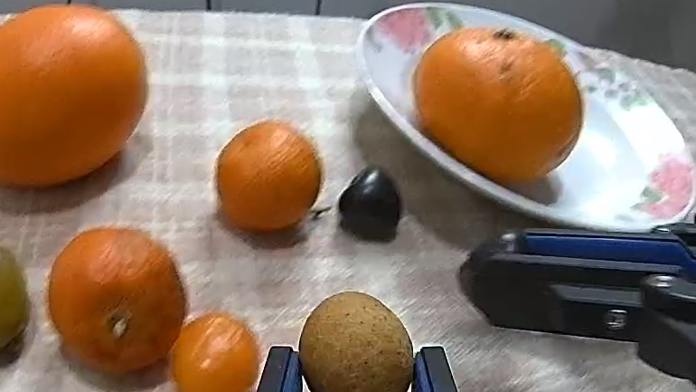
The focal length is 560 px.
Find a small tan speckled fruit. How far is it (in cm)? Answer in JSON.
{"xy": [355, 348], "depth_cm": 11.3}
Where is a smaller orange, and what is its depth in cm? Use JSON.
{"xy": [214, 356], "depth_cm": 13.4}
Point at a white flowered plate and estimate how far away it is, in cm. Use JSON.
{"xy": [631, 176], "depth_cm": 25.5}
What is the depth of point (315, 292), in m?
0.183
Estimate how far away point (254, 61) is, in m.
0.275
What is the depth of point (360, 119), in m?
0.260
